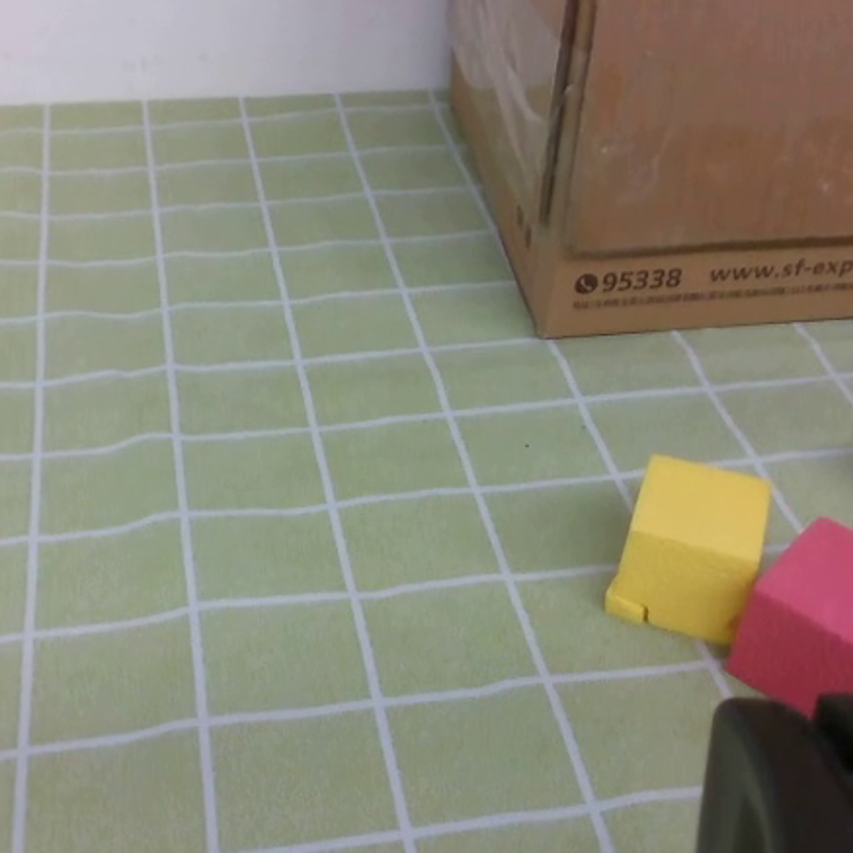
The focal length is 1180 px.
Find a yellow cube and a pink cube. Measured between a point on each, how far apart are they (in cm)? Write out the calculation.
Yellow cube: pixel (691, 555), depth ≈ 34.3 cm
Pink cube: pixel (832, 615), depth ≈ 32.0 cm
Gap in the image plane ≈ 3.4 cm
Depth gap = 34.3 - 32.0 = 2.3 cm
Total distance = sqrt(gap in the image plane^2 + depth gap^2) = sqrt(3.4^2 + 2.3^2) = 4.1 cm
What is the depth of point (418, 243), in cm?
53.7
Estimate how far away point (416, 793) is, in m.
0.322
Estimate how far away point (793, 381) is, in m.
0.459
